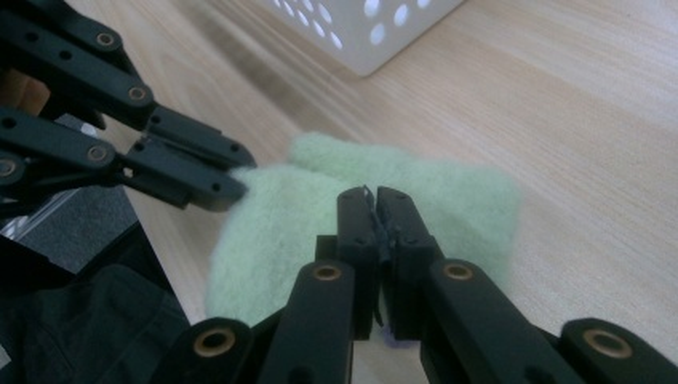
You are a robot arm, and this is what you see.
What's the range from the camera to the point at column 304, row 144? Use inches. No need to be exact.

around 6in

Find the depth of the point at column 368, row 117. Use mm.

around 170mm

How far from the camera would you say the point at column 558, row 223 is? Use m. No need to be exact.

around 0.13m

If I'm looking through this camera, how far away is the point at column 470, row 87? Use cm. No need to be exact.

around 16cm

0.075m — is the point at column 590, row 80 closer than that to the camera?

no

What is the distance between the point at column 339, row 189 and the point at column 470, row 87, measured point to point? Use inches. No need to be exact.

around 3in

